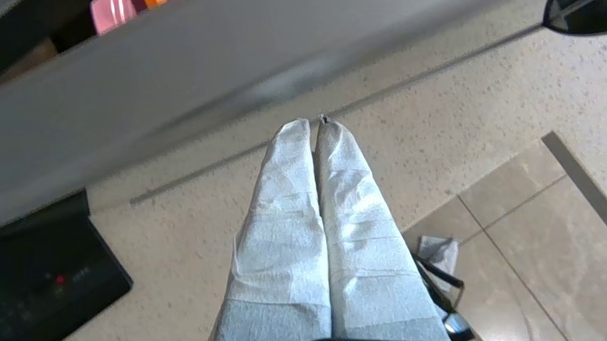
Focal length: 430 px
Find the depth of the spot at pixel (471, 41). 0.337 metres
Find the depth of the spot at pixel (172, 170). 0.365 metres
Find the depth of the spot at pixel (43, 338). 0.399 metres
